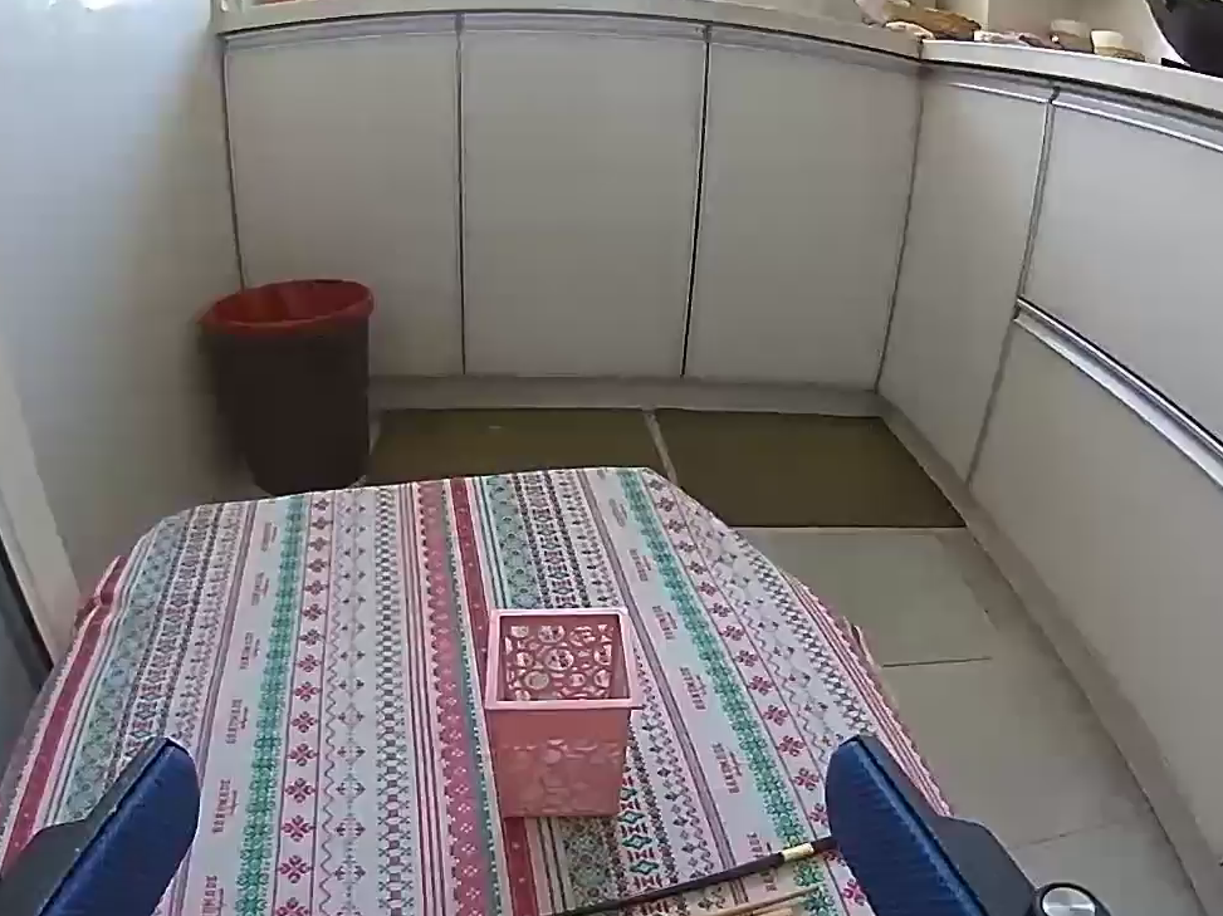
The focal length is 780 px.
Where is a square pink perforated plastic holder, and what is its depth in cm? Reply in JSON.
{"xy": [558, 711], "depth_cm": 37.4}
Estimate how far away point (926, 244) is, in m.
1.146
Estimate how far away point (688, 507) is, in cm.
70.0
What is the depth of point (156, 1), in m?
0.785
